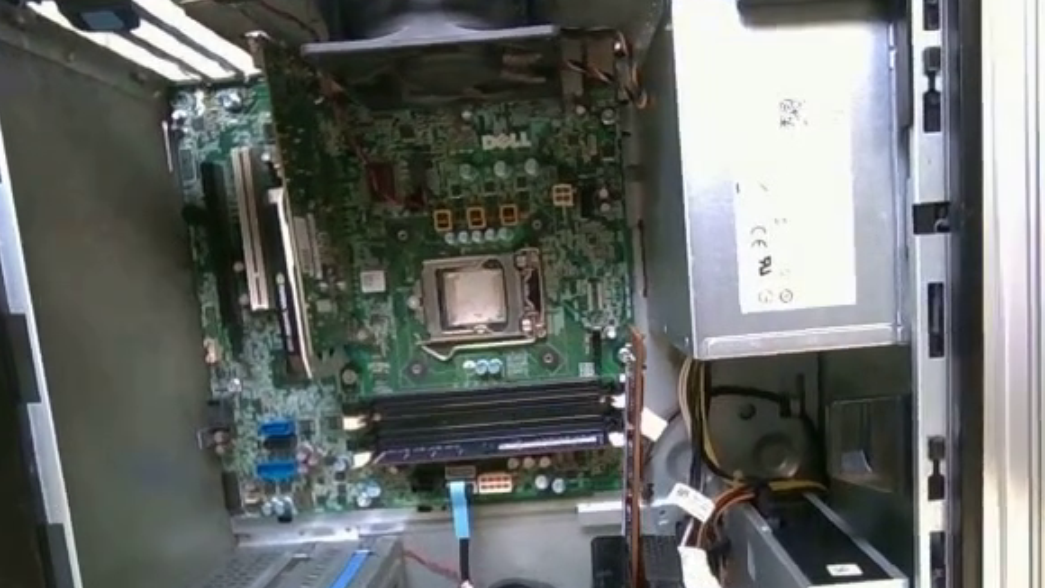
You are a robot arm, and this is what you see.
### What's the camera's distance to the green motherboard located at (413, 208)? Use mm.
394 mm

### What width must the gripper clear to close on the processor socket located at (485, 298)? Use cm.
6.6 cm

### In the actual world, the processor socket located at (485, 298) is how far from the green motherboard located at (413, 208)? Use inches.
2.5 in

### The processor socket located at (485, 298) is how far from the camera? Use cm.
39.7 cm

